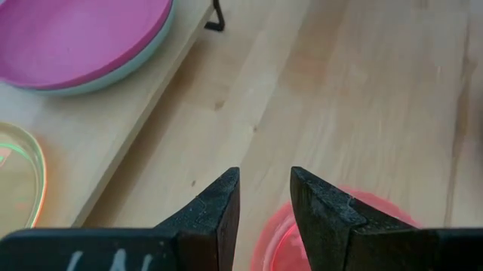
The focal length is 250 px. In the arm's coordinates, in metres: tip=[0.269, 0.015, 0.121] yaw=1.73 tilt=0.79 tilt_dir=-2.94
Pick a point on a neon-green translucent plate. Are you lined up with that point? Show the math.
Neon-green translucent plate: pixel (23, 160)
Spot straight below the gripper: (261, 217)
Error right in the image ≈ -0.210 m
Error up in the image ≈ 0.044 m
Image right, in the arm's axes = (cos(yaw), sin(yaw)) = (cos(1.73), sin(1.73)) = (-0.159, 0.987)
Image up, in the arm's axes = (-sin(yaw), cos(yaw)) = (-0.987, -0.159)
Move = error right × image right + error up × image up = -0.210 × (-0.159, 0.987) + 0.044 × (-0.987, -0.159) = (-0.010, -0.214) m
New position = tip + move = (0.269, 0.015) + (-0.010, -0.214) = (0.259, -0.199) m
Distance to move = √((-0.010)² + (-0.214)²) = 0.214 m
Lined up (within 0.02 m)? 0.214 ≥ 0.02, so no
